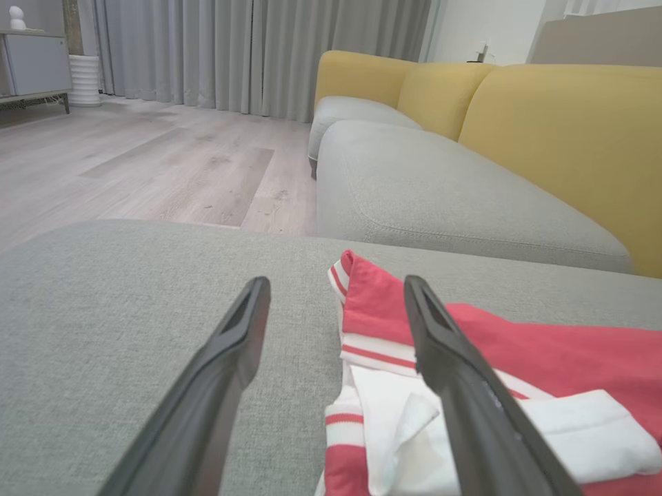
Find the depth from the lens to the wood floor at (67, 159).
5.0 feet
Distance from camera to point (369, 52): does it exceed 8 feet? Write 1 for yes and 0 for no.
1
